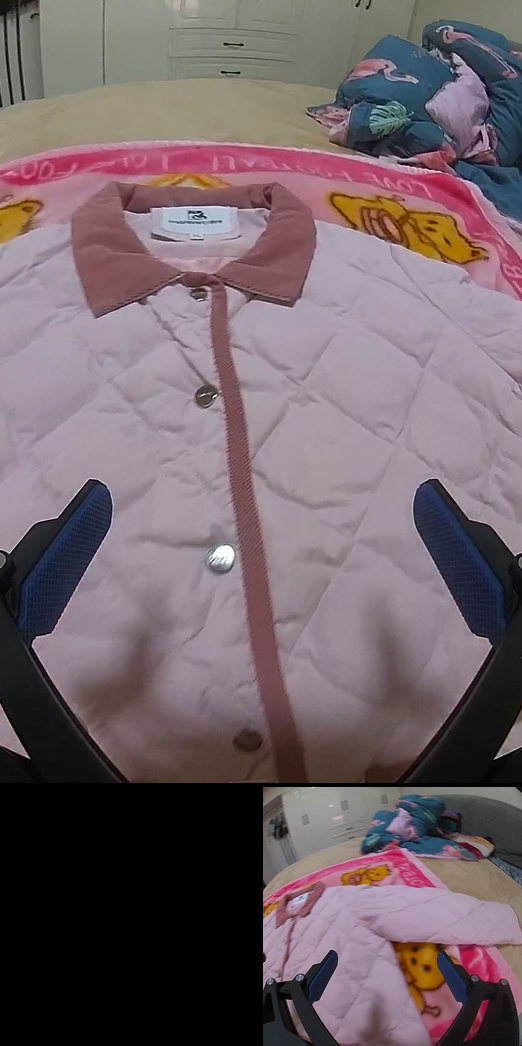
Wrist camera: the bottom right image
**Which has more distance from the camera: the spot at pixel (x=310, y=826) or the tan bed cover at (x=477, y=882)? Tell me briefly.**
Looks like the spot at pixel (x=310, y=826).

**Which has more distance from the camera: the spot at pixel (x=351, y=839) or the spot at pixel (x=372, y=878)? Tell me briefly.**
Looks like the spot at pixel (x=351, y=839).

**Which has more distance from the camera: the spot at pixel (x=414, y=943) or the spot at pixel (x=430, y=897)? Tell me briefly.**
Looks like the spot at pixel (x=430, y=897).

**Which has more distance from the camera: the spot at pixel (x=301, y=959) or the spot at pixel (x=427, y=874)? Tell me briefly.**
Looks like the spot at pixel (x=427, y=874).

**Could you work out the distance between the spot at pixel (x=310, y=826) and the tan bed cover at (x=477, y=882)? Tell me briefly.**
~107.5 inches

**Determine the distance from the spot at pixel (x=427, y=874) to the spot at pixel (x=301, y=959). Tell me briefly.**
Best guess: 19.3 inches.

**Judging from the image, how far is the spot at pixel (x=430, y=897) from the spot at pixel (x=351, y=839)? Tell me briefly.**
Close to 59.6 inches.

